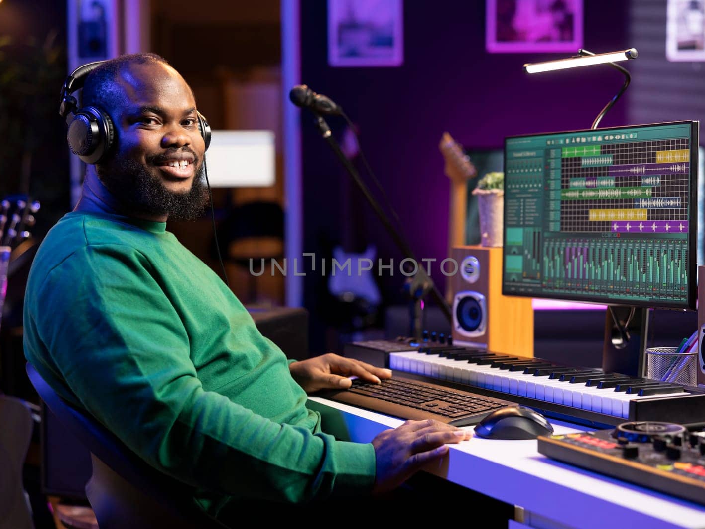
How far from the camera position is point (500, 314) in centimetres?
201

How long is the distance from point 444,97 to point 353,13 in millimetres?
763

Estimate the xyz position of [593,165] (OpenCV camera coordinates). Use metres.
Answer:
(0.51, -0.21, 1.68)

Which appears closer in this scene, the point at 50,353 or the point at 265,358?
the point at 50,353

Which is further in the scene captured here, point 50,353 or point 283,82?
point 283,82

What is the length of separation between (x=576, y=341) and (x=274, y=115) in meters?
6.33

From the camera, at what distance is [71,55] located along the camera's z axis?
5103 mm

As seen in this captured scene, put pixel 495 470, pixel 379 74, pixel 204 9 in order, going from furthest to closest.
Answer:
1. pixel 204 9
2. pixel 379 74
3. pixel 495 470

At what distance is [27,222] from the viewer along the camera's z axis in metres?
2.90

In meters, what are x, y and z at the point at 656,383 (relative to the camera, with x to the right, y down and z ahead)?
(0.52, 0.20, 1.36)

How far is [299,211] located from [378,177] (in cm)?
55

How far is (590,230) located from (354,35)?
357 cm

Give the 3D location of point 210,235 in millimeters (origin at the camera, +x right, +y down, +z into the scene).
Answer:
(-1381, -282, 7770)

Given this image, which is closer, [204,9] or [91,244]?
[91,244]

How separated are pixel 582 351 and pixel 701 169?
226 centimetres

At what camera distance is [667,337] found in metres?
2.50

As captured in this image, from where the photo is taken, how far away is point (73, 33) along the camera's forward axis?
508cm

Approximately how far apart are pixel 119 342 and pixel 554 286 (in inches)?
40.3

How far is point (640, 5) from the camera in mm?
4964

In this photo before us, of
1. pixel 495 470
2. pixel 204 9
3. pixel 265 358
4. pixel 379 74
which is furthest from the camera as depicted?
pixel 204 9

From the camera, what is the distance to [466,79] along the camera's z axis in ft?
16.5

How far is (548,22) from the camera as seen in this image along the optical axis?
4.94 meters

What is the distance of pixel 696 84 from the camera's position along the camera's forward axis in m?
4.99
